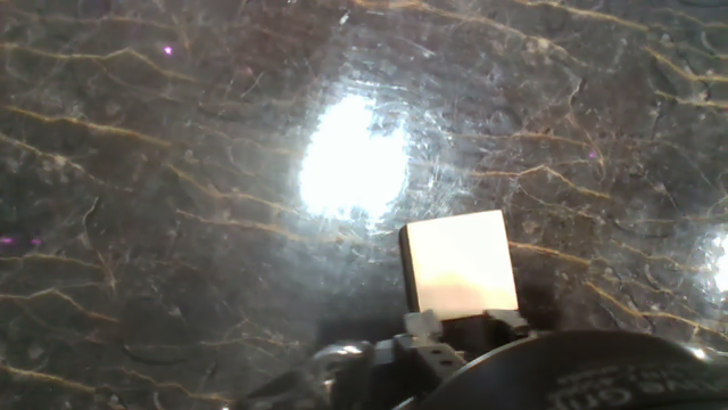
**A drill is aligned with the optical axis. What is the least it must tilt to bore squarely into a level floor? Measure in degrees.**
about 4 deg

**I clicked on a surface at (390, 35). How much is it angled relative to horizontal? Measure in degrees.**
about 0 deg

